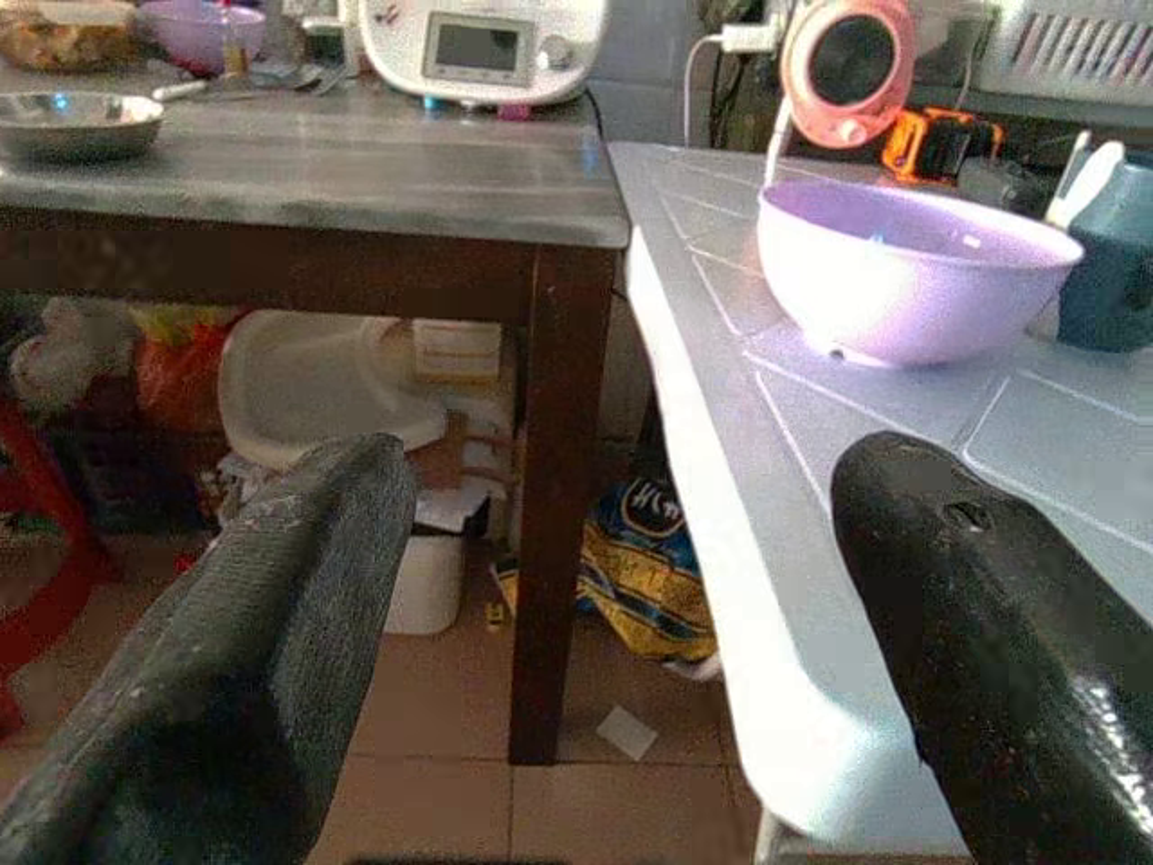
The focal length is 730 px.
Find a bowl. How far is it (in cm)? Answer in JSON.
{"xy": [894, 278], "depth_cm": 29.1}
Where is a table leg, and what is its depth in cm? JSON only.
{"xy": [570, 278], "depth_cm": 55.4}
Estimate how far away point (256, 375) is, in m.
1.09
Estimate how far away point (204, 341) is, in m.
1.12
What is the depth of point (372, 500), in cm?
8.5
